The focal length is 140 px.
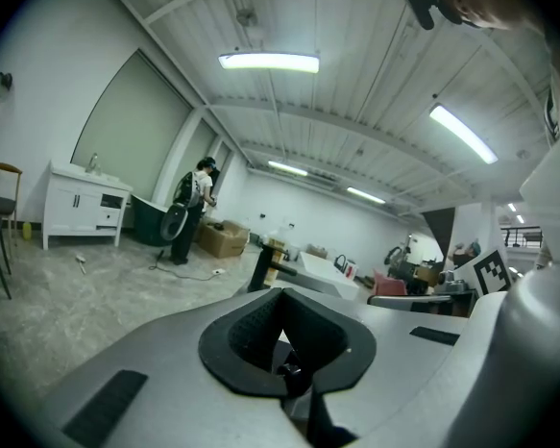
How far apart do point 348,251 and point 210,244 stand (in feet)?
13.425

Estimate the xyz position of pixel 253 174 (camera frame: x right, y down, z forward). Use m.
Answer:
(-0.965, -1.776, 4.975)

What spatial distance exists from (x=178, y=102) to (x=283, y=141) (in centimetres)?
245.6

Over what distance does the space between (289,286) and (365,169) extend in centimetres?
361.1

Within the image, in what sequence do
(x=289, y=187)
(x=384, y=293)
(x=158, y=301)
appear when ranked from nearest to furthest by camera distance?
(x=158, y=301)
(x=384, y=293)
(x=289, y=187)

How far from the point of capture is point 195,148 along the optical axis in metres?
2.776

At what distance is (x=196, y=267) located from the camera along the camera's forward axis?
1916 mm

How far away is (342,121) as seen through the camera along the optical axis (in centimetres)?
188.5

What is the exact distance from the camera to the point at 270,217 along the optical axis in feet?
15.751

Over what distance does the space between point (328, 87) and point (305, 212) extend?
11.644 ft

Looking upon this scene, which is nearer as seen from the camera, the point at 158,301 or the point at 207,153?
the point at 158,301

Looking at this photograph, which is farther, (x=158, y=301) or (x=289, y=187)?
(x=289, y=187)

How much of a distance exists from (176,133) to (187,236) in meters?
2.067

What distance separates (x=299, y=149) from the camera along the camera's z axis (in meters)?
3.400

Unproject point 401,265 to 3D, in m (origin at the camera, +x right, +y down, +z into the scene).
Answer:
(3.440, 1.214, 3.338)

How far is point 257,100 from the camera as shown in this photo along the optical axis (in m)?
2.086

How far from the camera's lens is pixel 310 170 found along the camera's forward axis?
14.099ft

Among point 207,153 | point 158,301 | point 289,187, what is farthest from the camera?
point 289,187

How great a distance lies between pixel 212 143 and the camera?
10.549ft

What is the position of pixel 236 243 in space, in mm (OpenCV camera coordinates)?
(-886, 409, 2902)

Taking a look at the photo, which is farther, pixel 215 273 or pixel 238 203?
pixel 238 203

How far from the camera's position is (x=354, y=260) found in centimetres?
451.1

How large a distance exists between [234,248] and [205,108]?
3068mm
